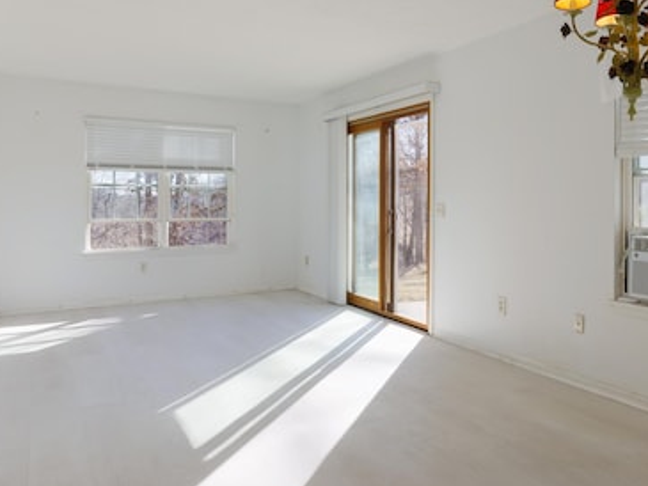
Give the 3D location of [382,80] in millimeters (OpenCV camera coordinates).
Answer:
(590, -1602, 5594)

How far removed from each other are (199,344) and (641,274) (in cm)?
342

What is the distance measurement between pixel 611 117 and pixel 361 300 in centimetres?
360

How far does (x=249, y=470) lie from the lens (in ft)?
8.71

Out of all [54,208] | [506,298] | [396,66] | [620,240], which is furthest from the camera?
[54,208]

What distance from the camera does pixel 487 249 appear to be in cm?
434

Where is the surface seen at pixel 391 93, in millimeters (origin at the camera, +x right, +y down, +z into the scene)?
(650, -1421, 5362)

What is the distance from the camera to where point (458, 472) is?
2.48 m

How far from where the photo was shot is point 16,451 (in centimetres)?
301

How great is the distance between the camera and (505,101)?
160 inches

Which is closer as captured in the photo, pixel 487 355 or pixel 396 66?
pixel 487 355

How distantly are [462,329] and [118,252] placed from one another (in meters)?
4.11

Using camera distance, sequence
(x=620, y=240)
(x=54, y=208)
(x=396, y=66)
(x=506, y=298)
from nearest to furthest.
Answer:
(x=620, y=240) < (x=506, y=298) < (x=396, y=66) < (x=54, y=208)

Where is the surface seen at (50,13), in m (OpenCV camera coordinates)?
(-1.82, -1.56, 4.20)

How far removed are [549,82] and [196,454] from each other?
3077 millimetres

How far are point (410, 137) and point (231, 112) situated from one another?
2738 mm

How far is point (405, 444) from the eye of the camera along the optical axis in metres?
2.80

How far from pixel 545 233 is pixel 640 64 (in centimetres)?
218

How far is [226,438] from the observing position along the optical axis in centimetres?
301

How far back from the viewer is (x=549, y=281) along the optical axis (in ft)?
12.4

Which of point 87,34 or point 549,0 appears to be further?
point 87,34

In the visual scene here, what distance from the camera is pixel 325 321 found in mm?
5652

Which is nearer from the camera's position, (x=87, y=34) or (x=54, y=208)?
(x=87, y=34)
